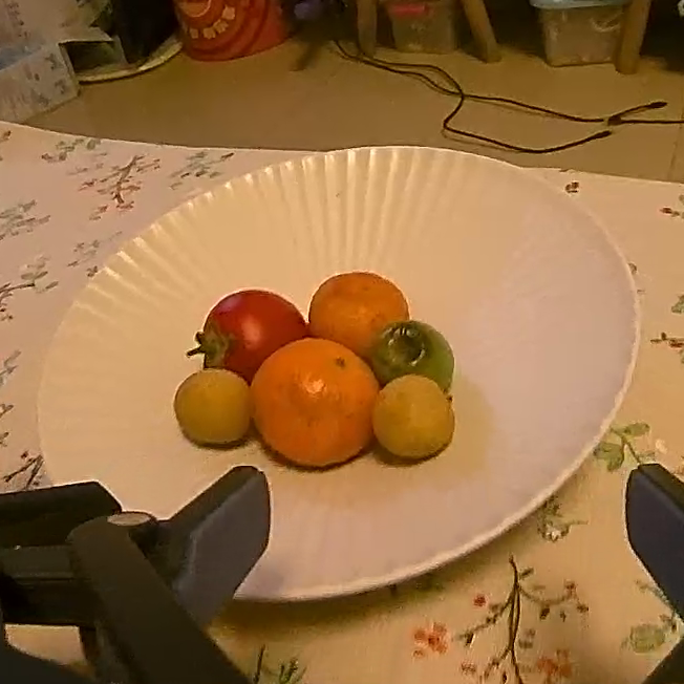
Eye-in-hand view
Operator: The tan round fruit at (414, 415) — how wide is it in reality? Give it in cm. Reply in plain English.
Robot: It measures about 2.5cm.
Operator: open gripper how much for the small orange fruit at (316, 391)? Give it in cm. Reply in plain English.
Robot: About 4.0cm, judging by the image.
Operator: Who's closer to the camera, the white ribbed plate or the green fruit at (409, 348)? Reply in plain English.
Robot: the green fruit
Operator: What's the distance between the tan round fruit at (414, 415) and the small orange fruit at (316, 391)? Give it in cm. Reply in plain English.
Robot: It comes to 3.2cm.
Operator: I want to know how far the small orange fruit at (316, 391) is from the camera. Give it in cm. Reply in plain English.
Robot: 24.2cm or so.
